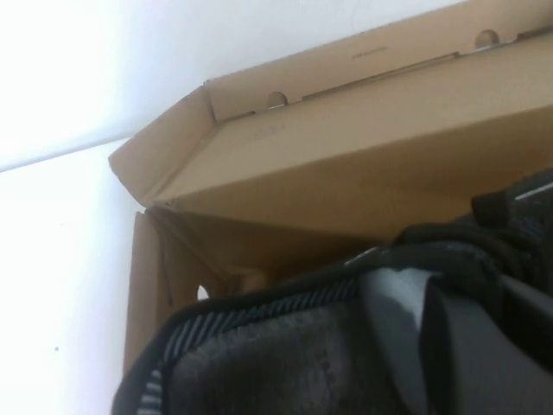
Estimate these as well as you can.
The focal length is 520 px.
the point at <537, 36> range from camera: 44 cm
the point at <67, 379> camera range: 43 cm
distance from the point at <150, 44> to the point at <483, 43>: 34 cm
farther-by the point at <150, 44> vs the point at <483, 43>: 11 cm
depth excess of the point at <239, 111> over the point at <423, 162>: 20 cm
